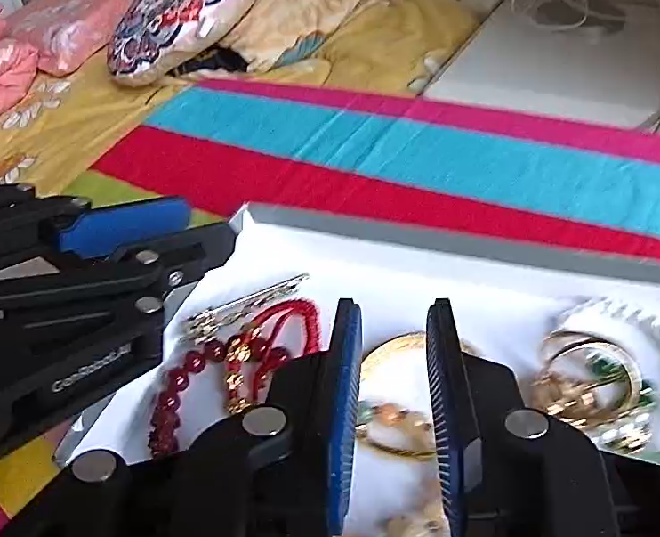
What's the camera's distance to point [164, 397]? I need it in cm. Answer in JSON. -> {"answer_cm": 23.9}
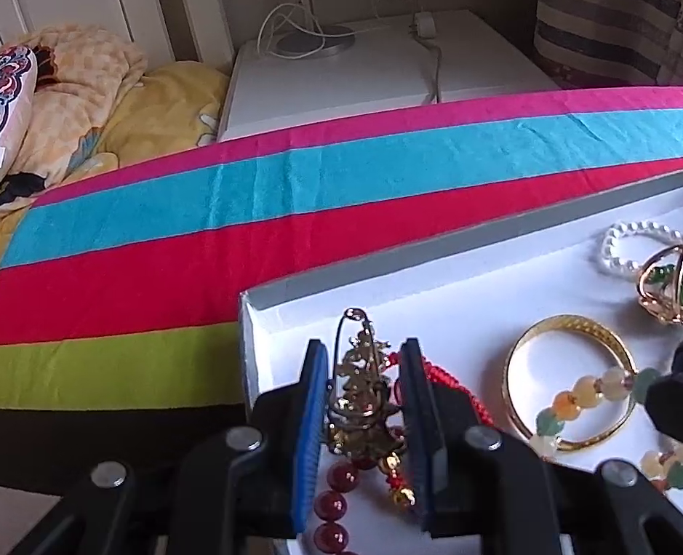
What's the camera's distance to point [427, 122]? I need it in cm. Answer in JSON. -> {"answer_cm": 29.6}
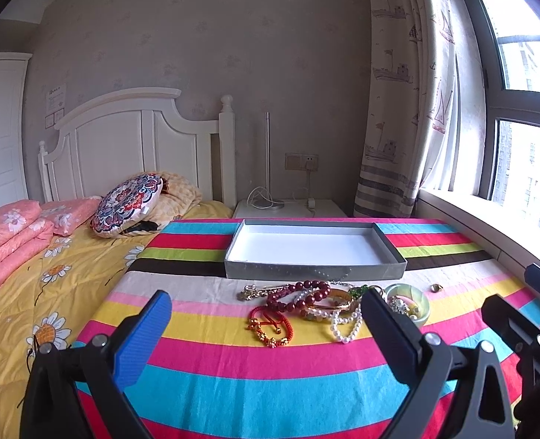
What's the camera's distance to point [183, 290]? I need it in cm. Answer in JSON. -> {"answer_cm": 31.0}
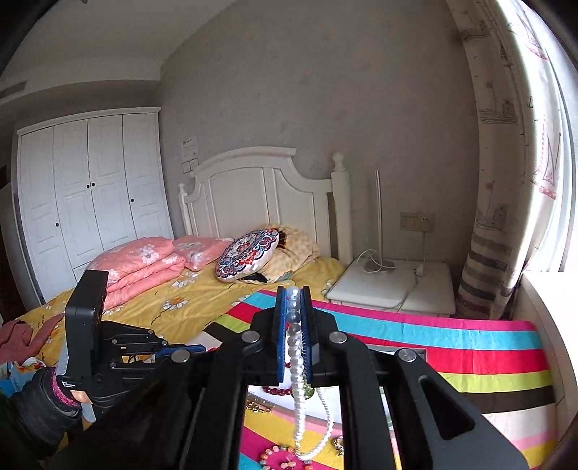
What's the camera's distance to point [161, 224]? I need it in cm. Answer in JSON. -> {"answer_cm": 214.5}
